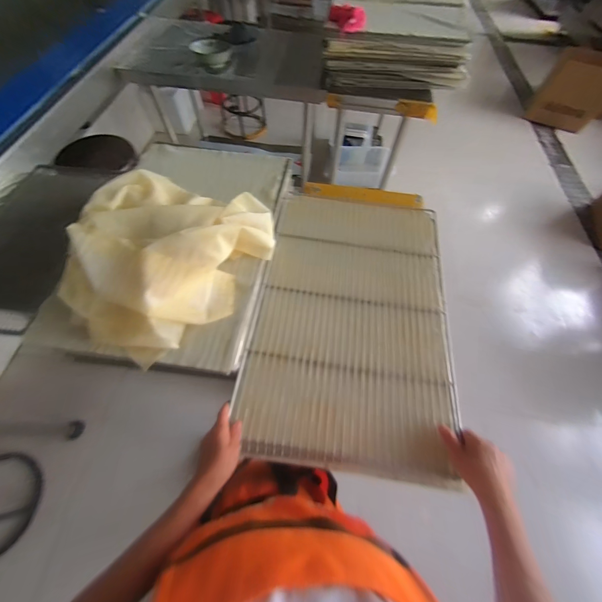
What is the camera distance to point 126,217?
0.48 meters

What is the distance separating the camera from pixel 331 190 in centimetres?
81.3

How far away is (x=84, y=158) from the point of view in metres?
1.09

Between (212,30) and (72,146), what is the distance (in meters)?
1.04

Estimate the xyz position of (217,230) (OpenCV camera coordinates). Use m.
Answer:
(-0.149, -0.127, 0.459)

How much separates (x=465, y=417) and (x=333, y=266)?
5.410 ft

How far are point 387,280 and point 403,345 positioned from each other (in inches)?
5.51

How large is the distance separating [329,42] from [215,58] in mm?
580

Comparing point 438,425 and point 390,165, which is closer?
point 438,425

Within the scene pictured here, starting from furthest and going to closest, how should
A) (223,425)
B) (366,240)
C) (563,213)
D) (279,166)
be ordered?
(563,213) → (279,166) → (366,240) → (223,425)

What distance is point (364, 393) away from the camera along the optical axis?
1.454 feet

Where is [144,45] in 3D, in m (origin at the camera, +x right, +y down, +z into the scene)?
(-0.915, -1.496, 1.498)

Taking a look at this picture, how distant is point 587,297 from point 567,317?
0.12 m

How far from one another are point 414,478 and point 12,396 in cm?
166.5

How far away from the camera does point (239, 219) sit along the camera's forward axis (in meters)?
0.50

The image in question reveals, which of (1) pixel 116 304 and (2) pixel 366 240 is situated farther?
(2) pixel 366 240

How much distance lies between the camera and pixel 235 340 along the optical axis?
46.1 cm

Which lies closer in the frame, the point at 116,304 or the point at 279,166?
the point at 116,304

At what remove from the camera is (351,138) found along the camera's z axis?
1682 mm

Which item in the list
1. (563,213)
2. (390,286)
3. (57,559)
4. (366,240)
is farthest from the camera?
(563,213)

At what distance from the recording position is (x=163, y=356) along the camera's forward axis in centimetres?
43.8

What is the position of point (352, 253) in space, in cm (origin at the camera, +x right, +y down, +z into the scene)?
(11.6, -10.7, 57.7)

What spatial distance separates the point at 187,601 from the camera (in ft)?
0.54
